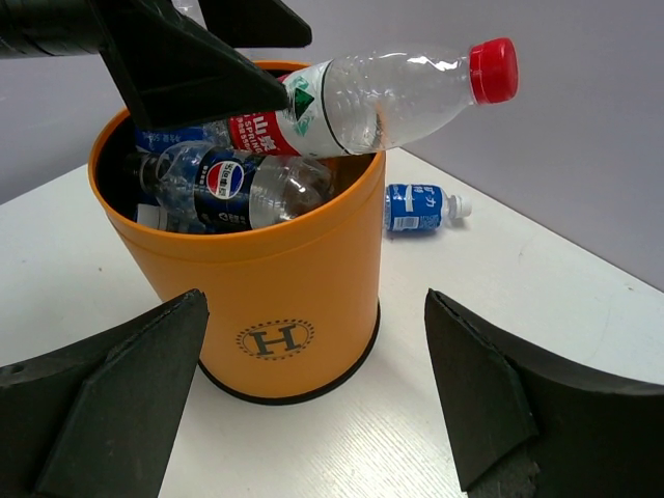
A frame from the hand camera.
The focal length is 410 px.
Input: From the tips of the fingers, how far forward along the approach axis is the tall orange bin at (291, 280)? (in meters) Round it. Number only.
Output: 0.07
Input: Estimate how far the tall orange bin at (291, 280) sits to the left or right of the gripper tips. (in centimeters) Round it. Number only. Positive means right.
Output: -2
